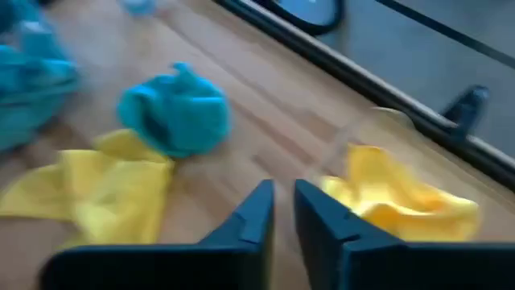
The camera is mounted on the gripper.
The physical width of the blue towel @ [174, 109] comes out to twelve centimetres.
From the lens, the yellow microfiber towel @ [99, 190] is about thirty-two centimetres away.
